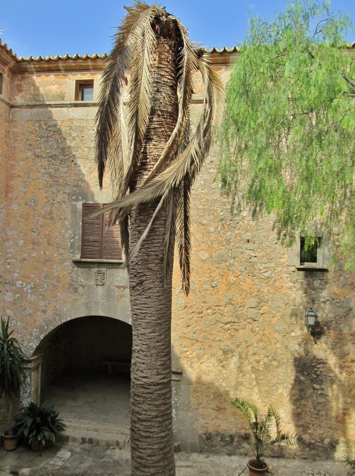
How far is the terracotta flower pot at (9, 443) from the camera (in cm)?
752.7
